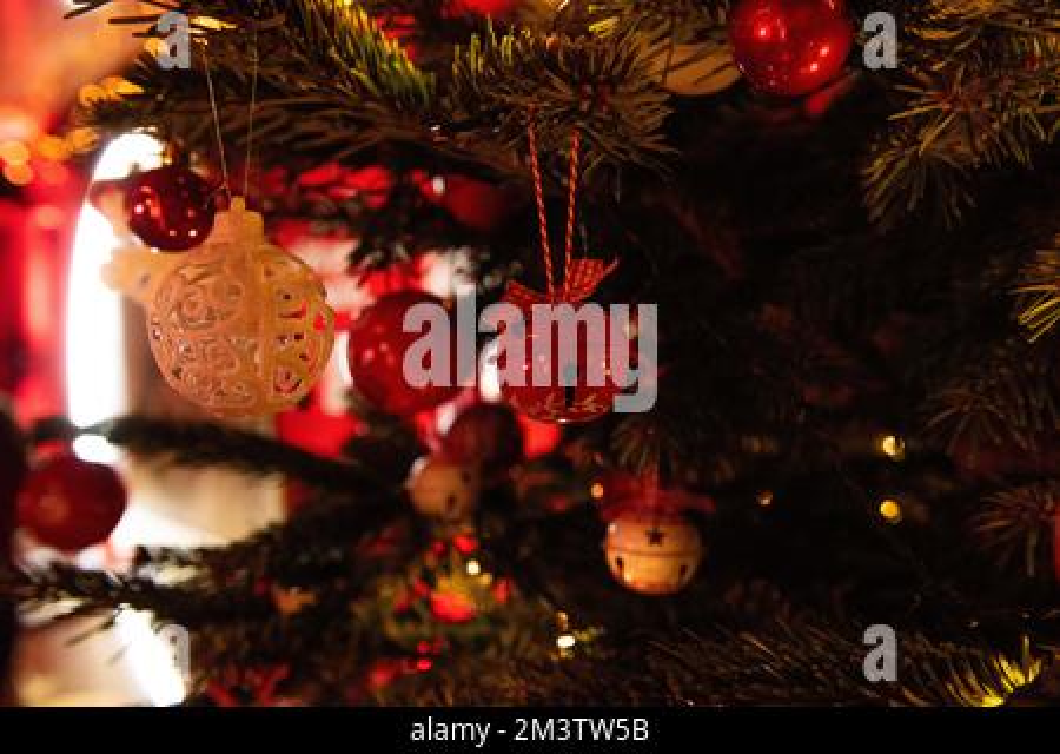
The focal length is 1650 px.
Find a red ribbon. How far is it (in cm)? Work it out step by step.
Location: (571, 290)
Edge pixels: (505, 300), (615, 265)
Span in pixels = √((615 - 505)² + (300 - 265)²) = 115 px
Actual span ≈ 4.7 cm
Depth = focal length × actual span / span in pixels = 1650 × 4.7 / 115 = 67.4 cm
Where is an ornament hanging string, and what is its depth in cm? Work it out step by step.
Location: (573, 267)
Edge pixels: (533, 111), (561, 300)
Span in pixels = √((561 - 533)² + (300 - 111)²) = 191 px
Actual span ≈ 7.7 cm
Depth = focal length × actual span / span in pixels = 1650 × 7.7 / 191 = 66.5 cm
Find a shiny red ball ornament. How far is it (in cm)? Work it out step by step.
Location: (389, 356)
Edge pixels: (380, 300), (408, 415)
Span in pixels = √((408 - 380)² + (415 - 300)²) = 118 px
Actual span ≈ 5.6 cm
Depth = focal length × actual span / span in pixels = 1650 × 5.6 / 118 = 78.3 cm
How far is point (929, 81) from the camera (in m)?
0.64
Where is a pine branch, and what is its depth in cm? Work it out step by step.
Location: (740, 675)
Edge pixels: (387, 693), (1047, 660)
Span in pixels = √((1047 - 387)² + (693 - 660)²) = 661 px
Actual span ≈ 27.3 cm
Depth = focal length × actual span / span in pixels = 1650 × 27.3 / 661 = 68.1 cm
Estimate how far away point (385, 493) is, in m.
0.98
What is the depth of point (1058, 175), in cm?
73.3
